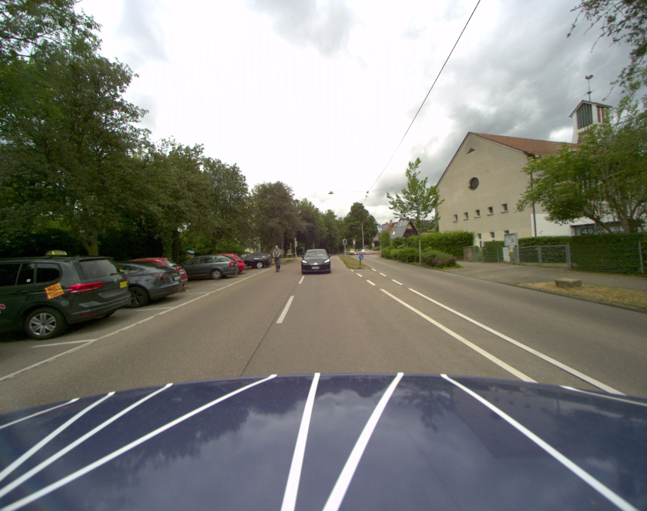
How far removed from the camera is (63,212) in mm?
8571

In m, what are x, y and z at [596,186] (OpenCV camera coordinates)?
(10.40, -2.64, 9.59)

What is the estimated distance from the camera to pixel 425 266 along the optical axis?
62.5 ft

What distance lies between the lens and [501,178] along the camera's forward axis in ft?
88.5

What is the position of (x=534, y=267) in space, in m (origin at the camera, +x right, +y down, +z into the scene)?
(10.94, 0.61, 13.07)

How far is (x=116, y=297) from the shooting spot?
19.1 ft

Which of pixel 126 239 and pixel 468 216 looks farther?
pixel 468 216

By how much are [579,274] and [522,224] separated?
57.9ft

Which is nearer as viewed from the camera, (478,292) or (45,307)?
(45,307)

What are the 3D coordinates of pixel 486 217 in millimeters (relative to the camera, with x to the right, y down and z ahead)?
(18811, -4354, 28918)

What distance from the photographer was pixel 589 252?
1034 centimetres

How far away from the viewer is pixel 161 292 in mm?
7478

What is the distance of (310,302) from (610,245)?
1151 centimetres

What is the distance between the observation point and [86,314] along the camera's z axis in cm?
496

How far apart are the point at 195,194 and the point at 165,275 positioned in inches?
396

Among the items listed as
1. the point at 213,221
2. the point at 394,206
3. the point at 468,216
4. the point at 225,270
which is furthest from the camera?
the point at 468,216

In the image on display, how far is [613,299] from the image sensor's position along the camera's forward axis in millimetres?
6465

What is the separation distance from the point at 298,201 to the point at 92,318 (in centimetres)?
7136

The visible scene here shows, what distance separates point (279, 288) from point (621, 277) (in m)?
12.9

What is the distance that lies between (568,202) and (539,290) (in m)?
3.83

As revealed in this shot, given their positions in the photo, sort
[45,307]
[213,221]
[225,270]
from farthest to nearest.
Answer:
[213,221]
[225,270]
[45,307]

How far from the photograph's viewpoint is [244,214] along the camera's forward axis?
23.9 meters

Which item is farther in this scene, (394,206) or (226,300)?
(394,206)
